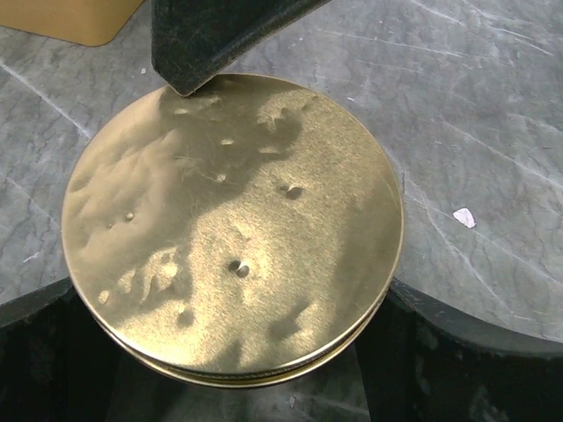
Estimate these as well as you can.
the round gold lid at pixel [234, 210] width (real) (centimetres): 7.7
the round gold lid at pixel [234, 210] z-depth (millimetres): 88
